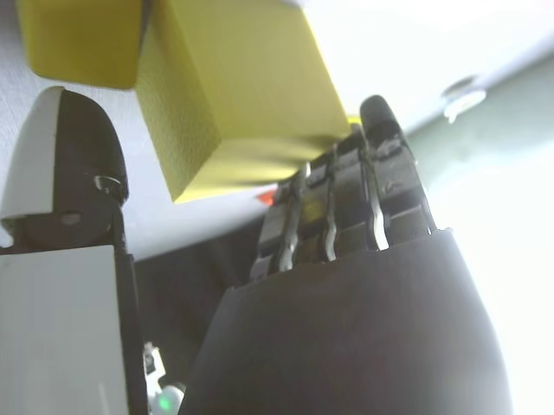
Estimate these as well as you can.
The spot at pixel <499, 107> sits 0.372 m from the camera.
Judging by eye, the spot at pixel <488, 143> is 0.390 m from the camera.
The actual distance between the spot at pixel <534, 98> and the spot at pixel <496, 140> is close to 0.062 m.
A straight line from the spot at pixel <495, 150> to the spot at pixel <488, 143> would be 0.013 m long.
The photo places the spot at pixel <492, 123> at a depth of 0.381 m.
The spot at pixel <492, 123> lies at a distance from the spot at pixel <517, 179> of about 0.083 m.
